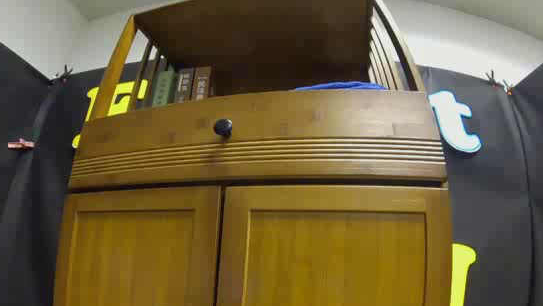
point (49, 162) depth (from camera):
99 cm
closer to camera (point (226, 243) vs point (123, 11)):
point (226, 243)
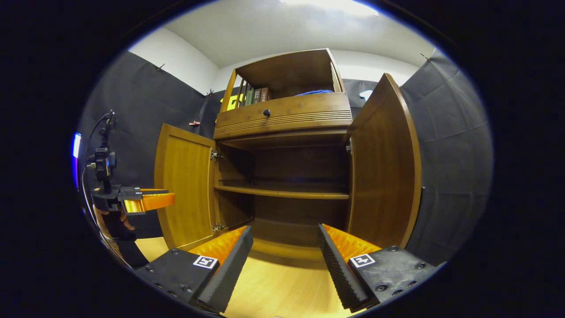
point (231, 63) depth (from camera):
174 cm
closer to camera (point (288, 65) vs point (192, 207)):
point (192, 207)
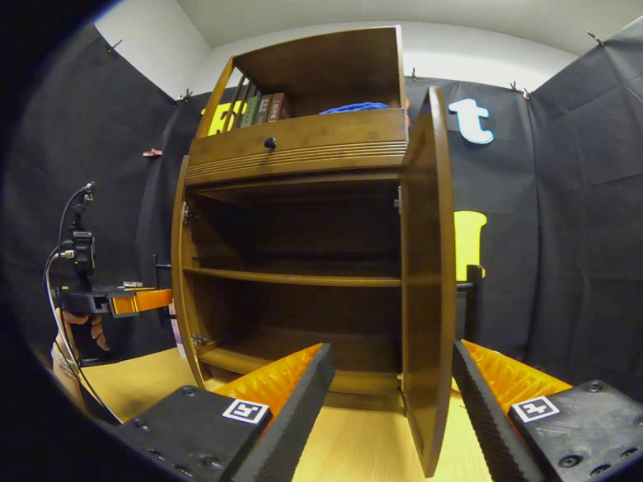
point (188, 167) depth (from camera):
62 cm
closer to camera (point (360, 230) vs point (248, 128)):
point (248, 128)
